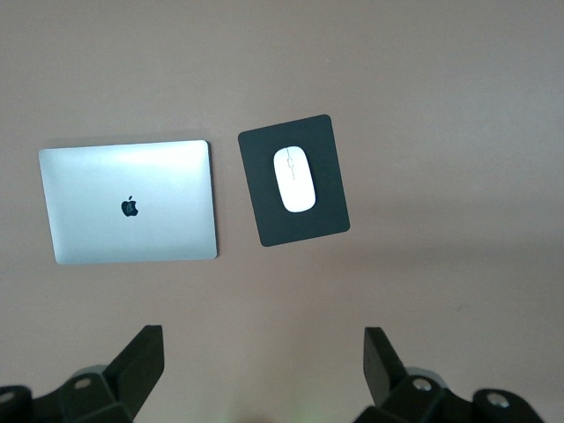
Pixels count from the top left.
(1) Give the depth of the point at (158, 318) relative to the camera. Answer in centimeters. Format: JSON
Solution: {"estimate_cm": 65}
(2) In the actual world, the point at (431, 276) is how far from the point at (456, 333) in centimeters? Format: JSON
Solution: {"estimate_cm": 13}
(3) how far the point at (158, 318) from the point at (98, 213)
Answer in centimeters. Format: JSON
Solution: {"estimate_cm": 23}
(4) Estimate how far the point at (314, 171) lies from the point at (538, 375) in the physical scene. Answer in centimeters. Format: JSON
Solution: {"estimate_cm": 59}
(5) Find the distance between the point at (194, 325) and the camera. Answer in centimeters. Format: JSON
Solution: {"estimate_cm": 65}
